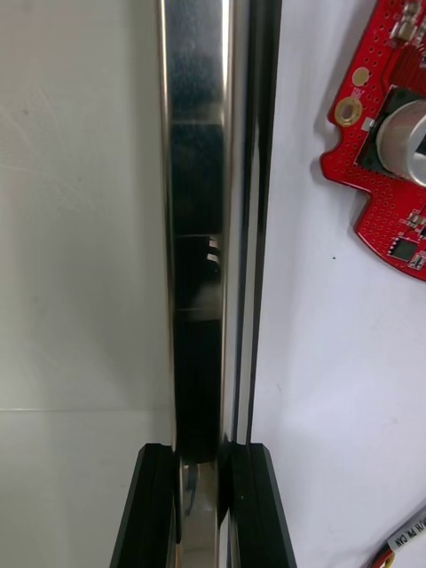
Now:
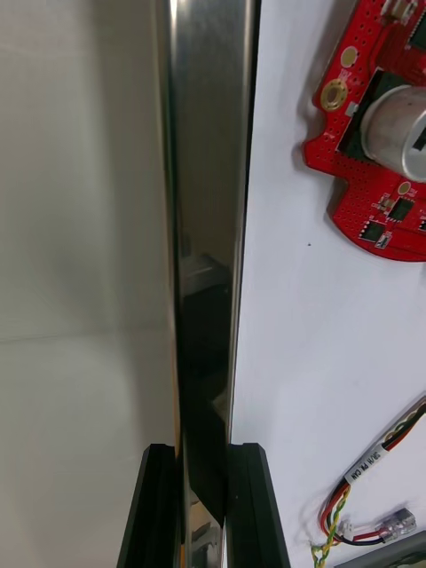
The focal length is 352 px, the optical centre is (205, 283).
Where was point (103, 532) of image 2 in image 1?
out of view
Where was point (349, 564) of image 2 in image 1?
out of view
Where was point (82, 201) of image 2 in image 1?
out of view
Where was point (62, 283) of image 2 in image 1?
out of view
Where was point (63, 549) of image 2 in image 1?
out of view
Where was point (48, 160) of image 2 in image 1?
out of view
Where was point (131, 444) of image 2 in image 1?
out of view
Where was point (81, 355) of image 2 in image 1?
out of view
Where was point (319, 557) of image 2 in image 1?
out of view
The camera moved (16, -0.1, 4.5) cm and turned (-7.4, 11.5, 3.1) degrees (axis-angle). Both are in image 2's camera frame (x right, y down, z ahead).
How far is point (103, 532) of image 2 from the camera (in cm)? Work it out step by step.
Same point in image 1: out of view, so can't triangulate
Depth by eye ≈ 15.1 cm
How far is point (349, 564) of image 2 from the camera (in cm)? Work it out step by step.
Same point in image 1: out of view, so can't triangulate
Depth by eye ≈ 24.7 cm
